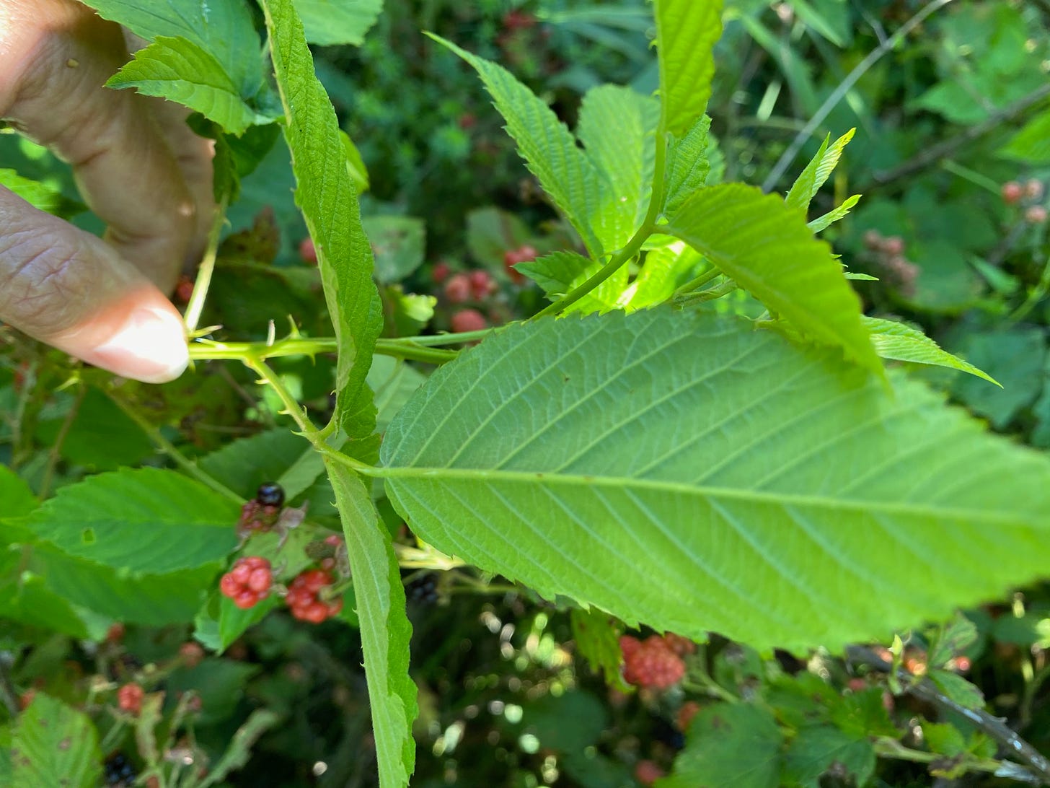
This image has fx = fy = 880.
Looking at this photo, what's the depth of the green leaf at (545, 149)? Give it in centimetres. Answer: 13.7 cm
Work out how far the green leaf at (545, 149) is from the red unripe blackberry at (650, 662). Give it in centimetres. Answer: 10.0 cm
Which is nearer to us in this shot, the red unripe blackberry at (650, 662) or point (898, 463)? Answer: Point (898, 463)
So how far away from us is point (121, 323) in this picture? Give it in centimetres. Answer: 14.3 cm
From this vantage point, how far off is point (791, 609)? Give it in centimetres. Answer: 8.5 cm
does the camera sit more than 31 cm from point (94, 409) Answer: No
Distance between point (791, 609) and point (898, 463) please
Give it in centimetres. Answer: 1.7 cm
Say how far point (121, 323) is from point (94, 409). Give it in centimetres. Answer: 4.7 cm
